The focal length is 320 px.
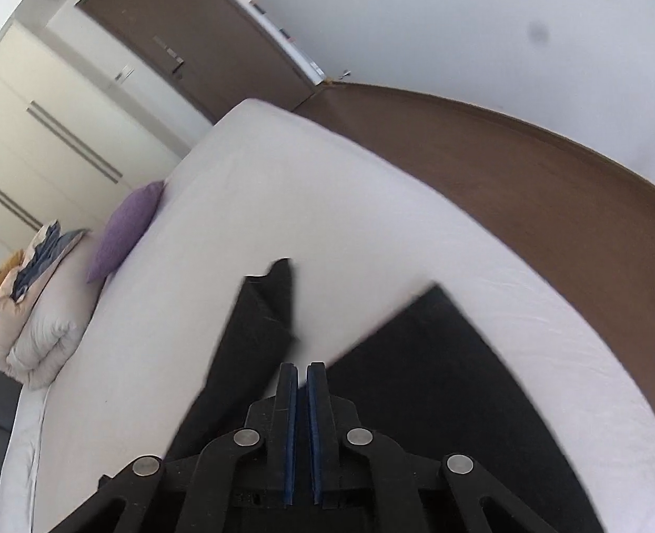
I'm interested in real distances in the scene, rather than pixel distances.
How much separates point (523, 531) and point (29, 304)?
1.327 metres

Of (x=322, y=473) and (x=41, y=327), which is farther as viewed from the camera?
(x=41, y=327)

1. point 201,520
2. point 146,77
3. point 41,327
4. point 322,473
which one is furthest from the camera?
point 146,77

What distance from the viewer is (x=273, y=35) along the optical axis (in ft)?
8.273

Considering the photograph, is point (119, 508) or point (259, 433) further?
point (259, 433)

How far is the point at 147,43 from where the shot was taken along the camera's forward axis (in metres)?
2.117

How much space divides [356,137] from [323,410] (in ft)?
6.628

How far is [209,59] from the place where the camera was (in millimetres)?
2447

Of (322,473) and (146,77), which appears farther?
(146,77)

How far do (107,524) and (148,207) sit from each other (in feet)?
3.800

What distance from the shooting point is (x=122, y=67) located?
210.2 cm

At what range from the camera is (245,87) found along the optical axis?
271.8 cm

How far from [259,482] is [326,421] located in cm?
2.9

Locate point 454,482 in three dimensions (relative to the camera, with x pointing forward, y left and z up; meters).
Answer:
(0.060, -0.031, -0.050)

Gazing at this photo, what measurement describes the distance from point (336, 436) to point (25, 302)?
4.193ft

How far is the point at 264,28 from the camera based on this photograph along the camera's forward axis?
8.069 ft

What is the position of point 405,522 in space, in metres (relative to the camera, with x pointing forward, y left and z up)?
(0.048, -0.017, -0.050)

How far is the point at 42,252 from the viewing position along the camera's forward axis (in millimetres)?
948

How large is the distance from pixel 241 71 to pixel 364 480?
3.293 meters

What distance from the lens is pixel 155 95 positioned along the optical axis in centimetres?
238.0

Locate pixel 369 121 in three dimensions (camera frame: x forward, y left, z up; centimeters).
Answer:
(197.7, -28.4, 95.2)

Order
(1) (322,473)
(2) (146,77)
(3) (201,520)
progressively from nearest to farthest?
(3) (201,520) < (1) (322,473) < (2) (146,77)

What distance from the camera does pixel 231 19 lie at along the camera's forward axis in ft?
7.602
